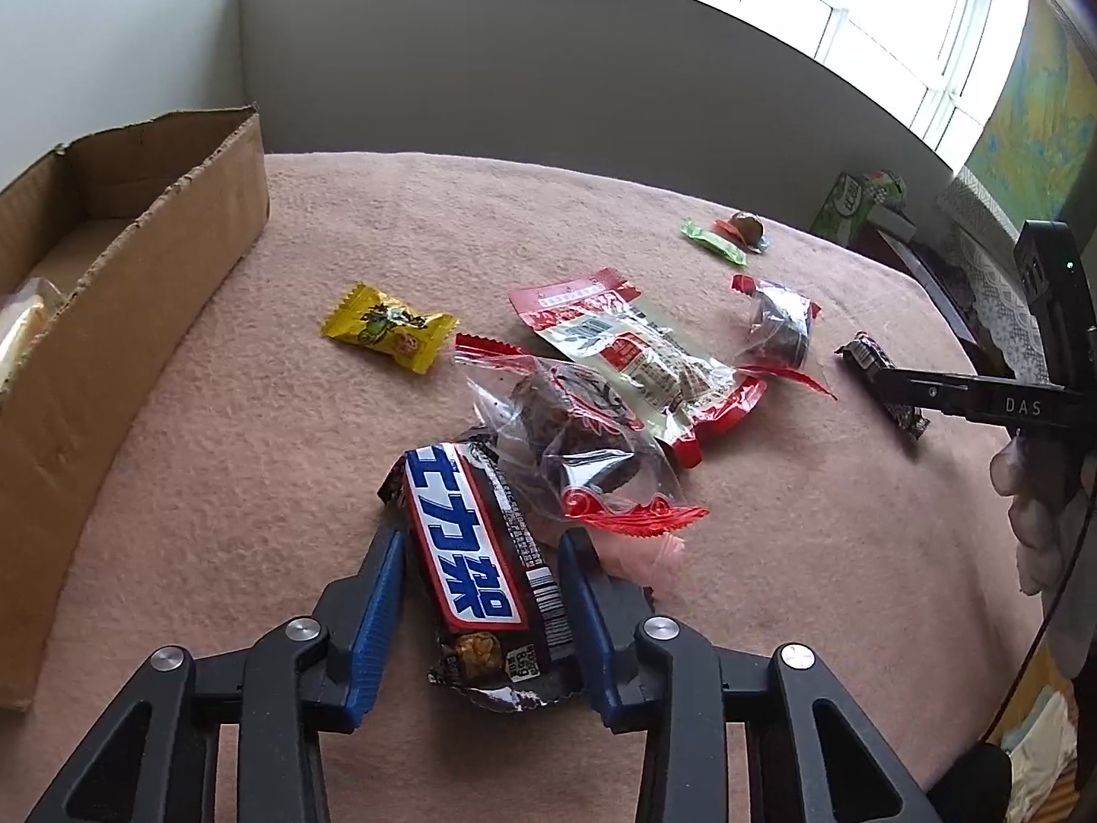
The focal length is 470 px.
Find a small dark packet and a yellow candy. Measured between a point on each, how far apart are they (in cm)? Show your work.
Small dark packet: pixel (500, 616), depth ≈ 9.9 cm
Yellow candy: pixel (374, 320), depth ≈ 16.7 cm
Gap across the image ≈ 9.2 cm
Depth gap = 16.7 - 9.9 = 6.8 cm
Total distance = √(gap across the image² + depth gap²) = √(9.2² + 6.8²) = 11.4 cm
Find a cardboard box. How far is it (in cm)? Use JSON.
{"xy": [154, 241], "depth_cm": 11.7}
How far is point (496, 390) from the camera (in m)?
0.139
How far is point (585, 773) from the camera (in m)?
0.095
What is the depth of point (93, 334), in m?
0.099
